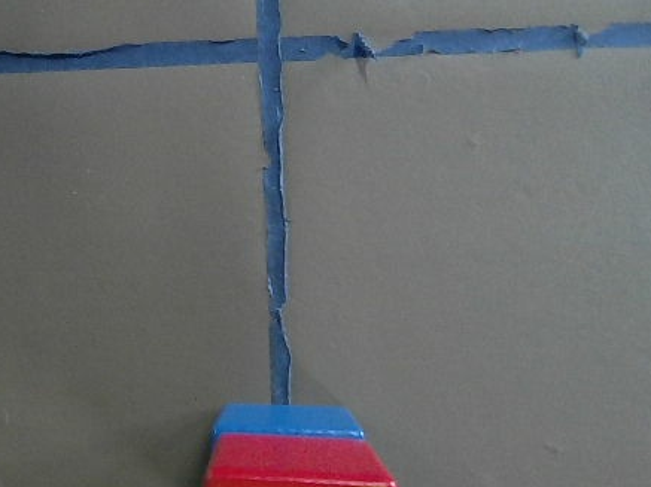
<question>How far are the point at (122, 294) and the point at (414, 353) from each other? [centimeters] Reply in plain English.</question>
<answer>Straight-line distance, the point at (122, 294) to the point at (414, 353): 12.0cm.</answer>
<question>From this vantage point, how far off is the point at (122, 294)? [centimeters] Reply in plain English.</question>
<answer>The estimated depth of the point at (122, 294) from the camera is 27.1cm.</answer>
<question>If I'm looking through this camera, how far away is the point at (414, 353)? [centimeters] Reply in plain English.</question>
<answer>The distance from the camera to the point at (414, 353) is 28.0cm.</answer>
